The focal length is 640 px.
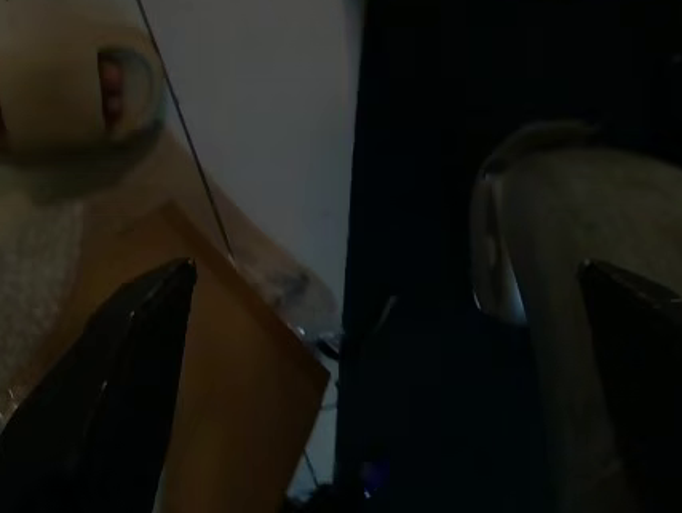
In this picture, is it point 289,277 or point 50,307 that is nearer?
point 50,307

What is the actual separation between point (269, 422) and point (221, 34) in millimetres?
355

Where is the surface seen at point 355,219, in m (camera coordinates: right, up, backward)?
(0.015, 0.037, -0.647)

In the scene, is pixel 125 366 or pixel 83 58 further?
pixel 83 58

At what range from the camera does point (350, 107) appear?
61.7 centimetres

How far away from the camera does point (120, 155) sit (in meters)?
0.626

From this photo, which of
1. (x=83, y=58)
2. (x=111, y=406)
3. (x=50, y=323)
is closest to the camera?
(x=111, y=406)

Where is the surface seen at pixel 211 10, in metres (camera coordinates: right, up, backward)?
(-0.122, 0.232, -0.587)

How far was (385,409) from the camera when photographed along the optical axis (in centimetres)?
70.6

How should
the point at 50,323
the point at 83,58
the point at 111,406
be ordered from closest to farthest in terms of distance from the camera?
the point at 111,406
the point at 50,323
the point at 83,58

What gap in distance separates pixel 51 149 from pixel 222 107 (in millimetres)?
165

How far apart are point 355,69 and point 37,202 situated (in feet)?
1.120

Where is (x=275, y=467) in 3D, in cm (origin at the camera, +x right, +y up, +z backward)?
(-5.0, -16.1, -50.3)

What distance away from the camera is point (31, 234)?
16.31 inches

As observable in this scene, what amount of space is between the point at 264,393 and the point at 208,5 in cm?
35.7

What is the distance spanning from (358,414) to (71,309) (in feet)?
1.242

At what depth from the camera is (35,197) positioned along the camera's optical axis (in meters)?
0.630

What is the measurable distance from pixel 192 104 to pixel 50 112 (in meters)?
0.128

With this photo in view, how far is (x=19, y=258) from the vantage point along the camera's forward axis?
1.305 feet

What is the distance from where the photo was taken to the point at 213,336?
516 millimetres

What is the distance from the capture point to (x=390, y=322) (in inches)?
26.67

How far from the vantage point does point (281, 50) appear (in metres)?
0.600

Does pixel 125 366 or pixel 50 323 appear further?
pixel 50 323
